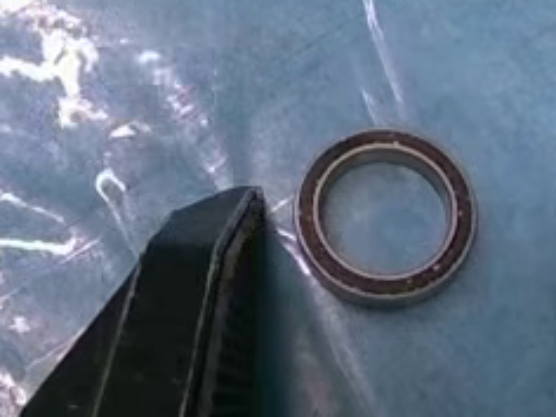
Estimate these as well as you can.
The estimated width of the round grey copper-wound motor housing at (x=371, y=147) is 20 mm.
